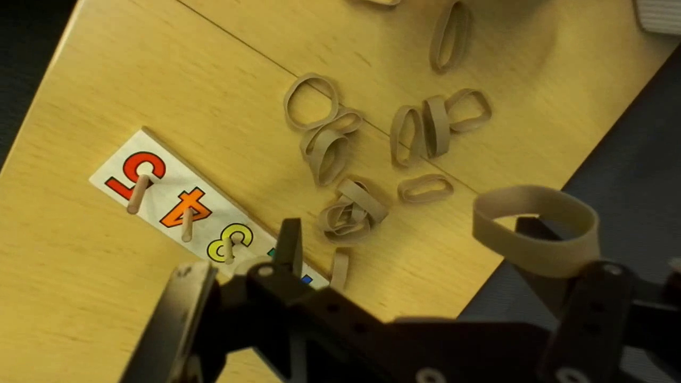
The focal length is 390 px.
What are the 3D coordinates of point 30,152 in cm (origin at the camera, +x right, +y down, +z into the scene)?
(-21.0, -2.6, 26.4)

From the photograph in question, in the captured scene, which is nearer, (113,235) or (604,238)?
(113,235)

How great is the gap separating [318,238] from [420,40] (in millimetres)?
191

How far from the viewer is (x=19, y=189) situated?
0.890 ft

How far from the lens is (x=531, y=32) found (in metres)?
0.34

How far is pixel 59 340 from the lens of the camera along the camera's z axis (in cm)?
32.8

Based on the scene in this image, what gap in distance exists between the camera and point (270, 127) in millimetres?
305

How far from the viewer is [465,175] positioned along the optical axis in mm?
380

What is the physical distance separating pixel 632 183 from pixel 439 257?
22.5 cm

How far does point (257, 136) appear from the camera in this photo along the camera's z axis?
0.30 metres

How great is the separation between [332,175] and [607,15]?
0.29 metres

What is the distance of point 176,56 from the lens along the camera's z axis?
26.6 cm

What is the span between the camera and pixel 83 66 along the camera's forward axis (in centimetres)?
25.3

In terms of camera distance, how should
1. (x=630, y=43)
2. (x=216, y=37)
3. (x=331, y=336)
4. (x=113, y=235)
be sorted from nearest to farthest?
(x=331, y=336)
(x=216, y=37)
(x=113, y=235)
(x=630, y=43)

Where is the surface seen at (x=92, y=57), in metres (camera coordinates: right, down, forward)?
(-0.160, -0.087, 0.253)

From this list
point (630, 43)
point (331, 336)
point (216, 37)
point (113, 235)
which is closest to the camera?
point (331, 336)

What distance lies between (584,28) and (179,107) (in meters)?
0.35

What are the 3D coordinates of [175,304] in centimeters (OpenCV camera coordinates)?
(-4.1, 2.8, 9.8)

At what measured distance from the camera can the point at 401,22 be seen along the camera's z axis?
301mm

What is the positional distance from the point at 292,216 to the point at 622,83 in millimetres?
352

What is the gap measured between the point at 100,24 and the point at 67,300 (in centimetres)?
21.7

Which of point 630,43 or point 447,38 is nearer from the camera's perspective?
point 447,38

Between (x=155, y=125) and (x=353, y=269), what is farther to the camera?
(x=353, y=269)
